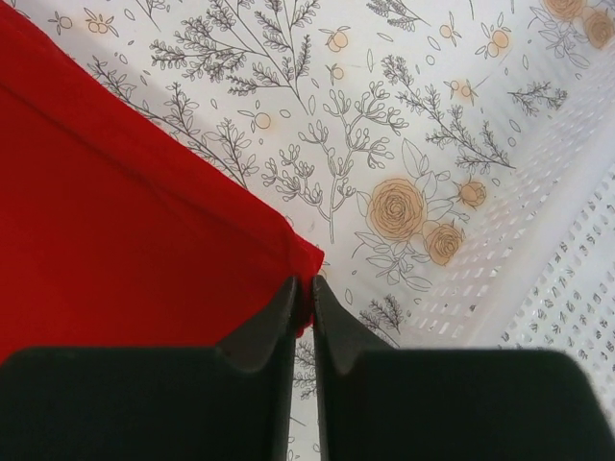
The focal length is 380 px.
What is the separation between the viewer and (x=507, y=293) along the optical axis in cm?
13.2

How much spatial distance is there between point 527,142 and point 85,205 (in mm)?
277

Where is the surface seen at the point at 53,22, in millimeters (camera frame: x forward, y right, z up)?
(187, -127, 106)

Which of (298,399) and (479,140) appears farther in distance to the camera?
(479,140)

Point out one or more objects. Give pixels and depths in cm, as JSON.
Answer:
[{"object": "red hem", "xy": [144, 192], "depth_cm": 19.4}]

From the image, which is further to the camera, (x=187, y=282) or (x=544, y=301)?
(x=544, y=301)

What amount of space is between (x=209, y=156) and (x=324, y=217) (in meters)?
0.07

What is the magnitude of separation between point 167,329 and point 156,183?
3.02 inches

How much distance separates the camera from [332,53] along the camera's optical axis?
8.77 inches

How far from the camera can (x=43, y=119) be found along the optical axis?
183mm

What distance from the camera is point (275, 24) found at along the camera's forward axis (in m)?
0.21

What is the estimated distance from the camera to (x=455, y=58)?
0.799 feet

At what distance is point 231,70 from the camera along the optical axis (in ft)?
0.68

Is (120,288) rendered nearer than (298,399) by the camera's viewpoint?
Yes

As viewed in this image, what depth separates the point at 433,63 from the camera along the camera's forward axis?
240mm

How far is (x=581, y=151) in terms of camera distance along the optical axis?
140 mm

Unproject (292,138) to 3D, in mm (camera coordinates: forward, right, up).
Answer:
(218, -9, 55)

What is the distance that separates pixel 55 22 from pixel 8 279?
0.13 m
